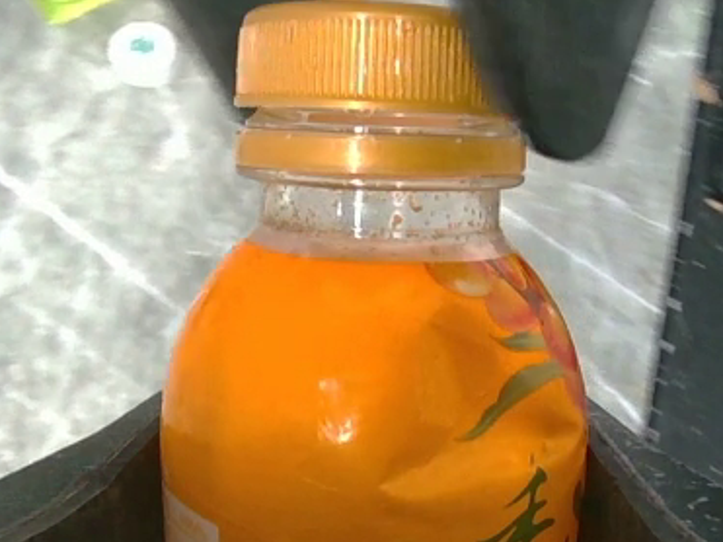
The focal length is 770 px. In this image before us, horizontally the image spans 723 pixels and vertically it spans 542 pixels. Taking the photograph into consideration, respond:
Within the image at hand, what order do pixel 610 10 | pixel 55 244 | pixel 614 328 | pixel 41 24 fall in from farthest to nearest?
pixel 41 24 > pixel 55 244 > pixel 614 328 > pixel 610 10

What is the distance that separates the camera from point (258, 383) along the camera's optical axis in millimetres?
91

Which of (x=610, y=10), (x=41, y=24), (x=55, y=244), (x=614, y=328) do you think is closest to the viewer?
(x=610, y=10)

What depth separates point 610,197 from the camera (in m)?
0.364

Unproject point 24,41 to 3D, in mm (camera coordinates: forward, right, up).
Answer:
(408, -172, 117)

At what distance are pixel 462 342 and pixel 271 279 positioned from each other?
0.082 ft

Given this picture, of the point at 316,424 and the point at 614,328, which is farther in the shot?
the point at 614,328

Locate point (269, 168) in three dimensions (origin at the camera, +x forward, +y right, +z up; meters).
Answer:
(0.096, -0.011, 0.013)

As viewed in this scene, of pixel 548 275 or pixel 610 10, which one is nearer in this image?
pixel 610 10

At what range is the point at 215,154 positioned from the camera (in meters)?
0.383

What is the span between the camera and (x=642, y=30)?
0.088 metres

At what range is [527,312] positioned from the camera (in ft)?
0.318

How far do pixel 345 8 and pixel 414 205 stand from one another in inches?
0.94

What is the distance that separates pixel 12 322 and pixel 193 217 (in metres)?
0.096

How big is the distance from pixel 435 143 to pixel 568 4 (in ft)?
0.070

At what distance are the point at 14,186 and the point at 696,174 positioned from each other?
1.092 feet

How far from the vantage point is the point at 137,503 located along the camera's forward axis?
98mm

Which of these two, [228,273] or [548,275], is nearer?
[228,273]

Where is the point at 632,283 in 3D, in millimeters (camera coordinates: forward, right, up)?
(351, 128, -6)

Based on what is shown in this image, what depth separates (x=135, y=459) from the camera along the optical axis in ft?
0.326

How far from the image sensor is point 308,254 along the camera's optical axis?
0.095m

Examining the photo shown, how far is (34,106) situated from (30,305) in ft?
0.339

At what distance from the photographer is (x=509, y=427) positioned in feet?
0.301
